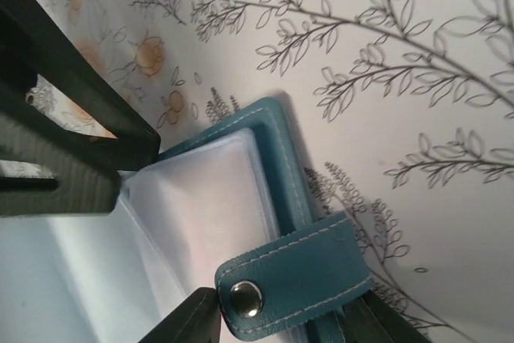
Judging by the wrist camera, the tool tip reaches alignment with the stitched teal snap strap located at (306, 270) by moving up.
Seen from the wrist camera, the stitched teal snap strap located at (306, 270) is offset from the fingertips by 0.5 cm to the right.
The camera's distance to the stitched teal snap strap located at (306, 270) comes out to 8.4 cm.
